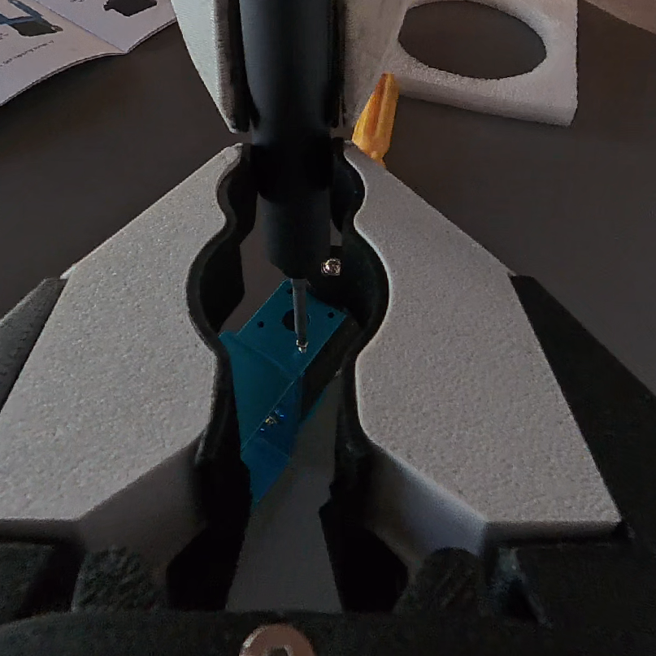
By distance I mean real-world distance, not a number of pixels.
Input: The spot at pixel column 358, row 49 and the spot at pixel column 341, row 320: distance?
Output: 98 mm
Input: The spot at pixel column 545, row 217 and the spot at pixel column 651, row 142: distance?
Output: 85 mm
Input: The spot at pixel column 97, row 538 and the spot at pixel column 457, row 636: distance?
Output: 34 mm
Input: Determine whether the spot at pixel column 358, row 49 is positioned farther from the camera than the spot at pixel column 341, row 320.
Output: no
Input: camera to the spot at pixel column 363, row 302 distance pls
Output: 105 mm
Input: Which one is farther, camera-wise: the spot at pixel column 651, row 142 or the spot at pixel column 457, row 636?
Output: the spot at pixel column 651, row 142
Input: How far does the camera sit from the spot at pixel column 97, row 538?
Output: 68 mm
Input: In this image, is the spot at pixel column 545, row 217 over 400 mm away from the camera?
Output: no
